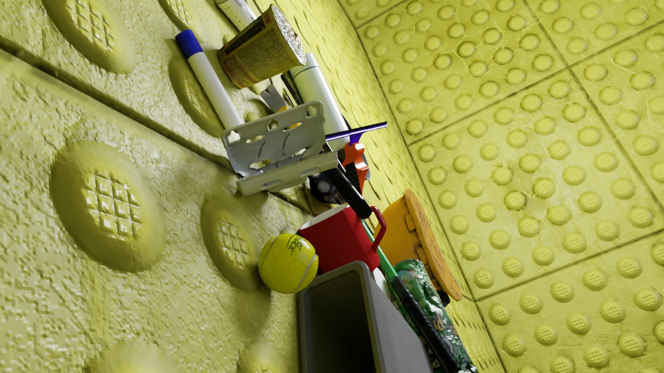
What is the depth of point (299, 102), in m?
0.782
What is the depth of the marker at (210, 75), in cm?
60.5
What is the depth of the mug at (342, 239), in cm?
68.8
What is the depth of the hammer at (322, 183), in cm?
70.4
